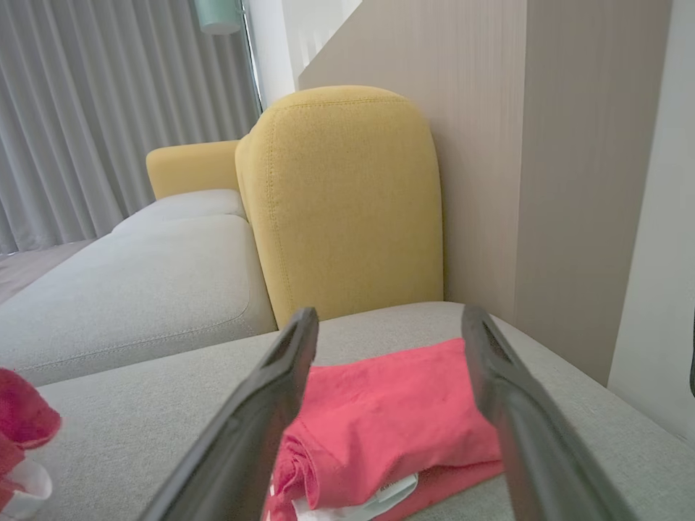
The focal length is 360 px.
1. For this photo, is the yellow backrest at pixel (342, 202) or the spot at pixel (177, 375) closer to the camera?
spot at pixel (177, 375)
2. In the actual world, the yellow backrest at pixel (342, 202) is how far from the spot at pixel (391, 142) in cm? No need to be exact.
12
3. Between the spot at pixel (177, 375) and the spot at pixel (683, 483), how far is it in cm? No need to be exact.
45
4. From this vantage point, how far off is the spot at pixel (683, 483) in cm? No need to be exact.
20
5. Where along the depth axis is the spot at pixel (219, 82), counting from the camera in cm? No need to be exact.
345
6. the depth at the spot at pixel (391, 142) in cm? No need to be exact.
55
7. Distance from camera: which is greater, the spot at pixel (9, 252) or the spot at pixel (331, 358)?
spot at pixel (9, 252)
